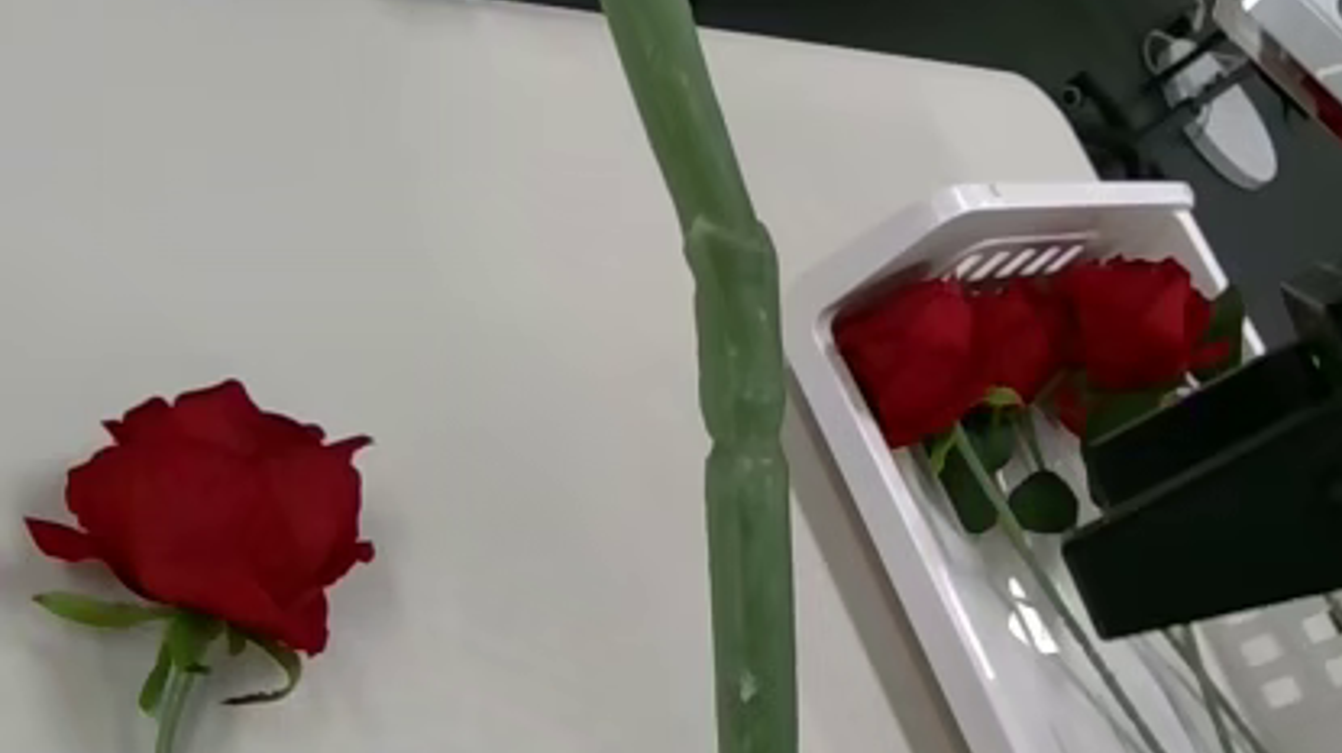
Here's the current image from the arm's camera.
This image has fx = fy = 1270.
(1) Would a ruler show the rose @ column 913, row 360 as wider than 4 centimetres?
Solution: yes
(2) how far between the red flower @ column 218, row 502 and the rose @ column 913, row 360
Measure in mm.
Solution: 314 millimetres
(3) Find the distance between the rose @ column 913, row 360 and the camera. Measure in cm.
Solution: 57.2 centimetres
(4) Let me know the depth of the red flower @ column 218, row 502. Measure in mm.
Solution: 347 millimetres
